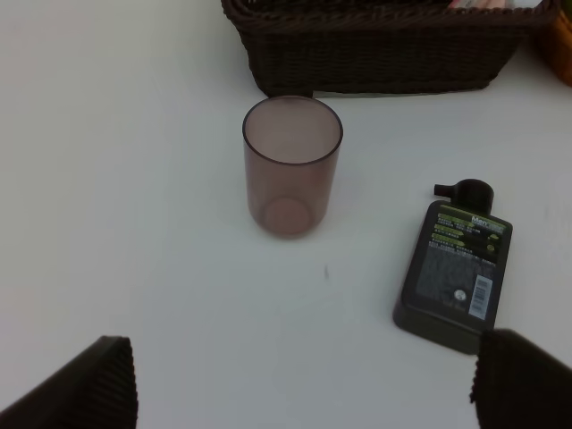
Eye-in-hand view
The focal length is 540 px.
Input: In the left-right direction, how far is the translucent purplish cup @ (x=292, y=165) from the fingers?
Output: 0.1 cm left
Input: What distance is the dark brown basket @ (x=375, y=54) from the robot's fingertips?
Output: Around 40.5 cm
Input: sideways offset the dark flat labelled bottle @ (x=456, y=265) vs gripper
Output: 11.6 cm right
Input: The translucent purplish cup @ (x=292, y=165): still ahead of the fingertips after they advance 40 cm in the direction they face?
Output: No
Input: The dark flat labelled bottle @ (x=456, y=265): still ahead of the fingertips after they advance 13 cm in the direction they face?
Output: Yes
